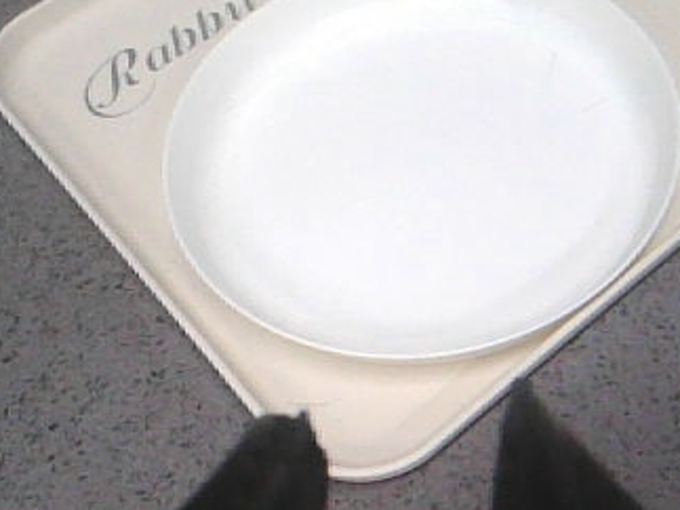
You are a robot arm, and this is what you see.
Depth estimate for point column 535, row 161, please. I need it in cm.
36.9
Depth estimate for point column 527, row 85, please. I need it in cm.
38.9
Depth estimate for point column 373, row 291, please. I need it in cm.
35.0
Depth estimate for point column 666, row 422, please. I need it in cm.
31.0
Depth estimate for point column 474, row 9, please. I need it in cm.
41.2
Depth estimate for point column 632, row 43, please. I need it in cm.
37.5
